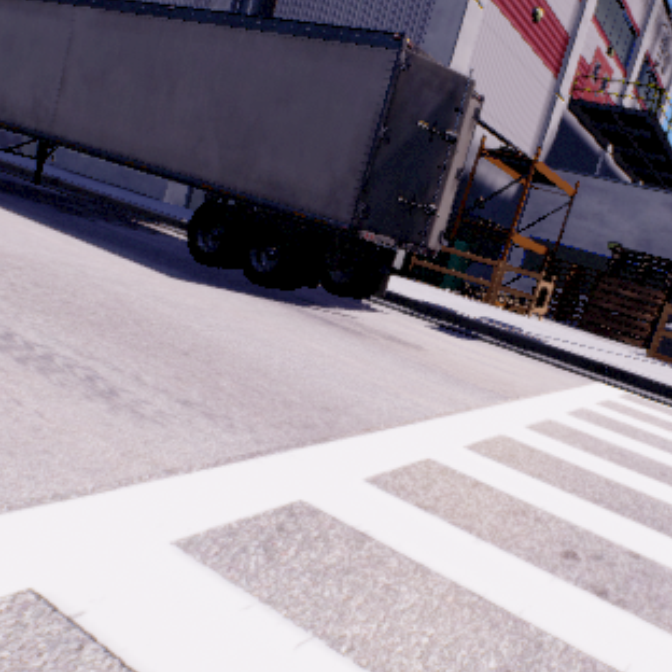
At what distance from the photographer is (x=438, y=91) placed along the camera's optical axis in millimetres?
9936

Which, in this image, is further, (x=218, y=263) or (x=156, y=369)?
(x=218, y=263)

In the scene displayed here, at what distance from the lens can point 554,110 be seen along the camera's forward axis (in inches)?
949

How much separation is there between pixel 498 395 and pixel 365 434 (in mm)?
3083

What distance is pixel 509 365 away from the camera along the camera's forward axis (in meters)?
9.89

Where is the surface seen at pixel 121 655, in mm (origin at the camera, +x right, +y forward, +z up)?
(-607, 2062, -925)

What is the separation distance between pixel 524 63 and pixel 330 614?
22139 mm

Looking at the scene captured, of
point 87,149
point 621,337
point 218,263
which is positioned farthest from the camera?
point 621,337

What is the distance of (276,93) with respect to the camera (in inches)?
427

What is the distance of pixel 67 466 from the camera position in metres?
3.18

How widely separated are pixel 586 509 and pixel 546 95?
2225 cm

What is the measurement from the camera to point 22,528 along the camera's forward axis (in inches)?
103

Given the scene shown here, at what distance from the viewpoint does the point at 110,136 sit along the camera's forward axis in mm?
13178

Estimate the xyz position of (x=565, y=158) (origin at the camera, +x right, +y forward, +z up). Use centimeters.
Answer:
(936, 2710, 718)

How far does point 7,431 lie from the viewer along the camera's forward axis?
11.1 feet

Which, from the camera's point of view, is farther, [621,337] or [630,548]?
[621,337]

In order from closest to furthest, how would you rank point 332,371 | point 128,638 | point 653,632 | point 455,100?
point 128,638 → point 653,632 → point 332,371 → point 455,100

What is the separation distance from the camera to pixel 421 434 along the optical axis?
16.8ft

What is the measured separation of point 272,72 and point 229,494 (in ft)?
29.6

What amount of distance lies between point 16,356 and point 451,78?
763 centimetres

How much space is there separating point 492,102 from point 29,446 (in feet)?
65.1

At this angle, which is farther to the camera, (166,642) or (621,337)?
(621,337)

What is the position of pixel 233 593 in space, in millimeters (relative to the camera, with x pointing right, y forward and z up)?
(-352, 2500, -918)
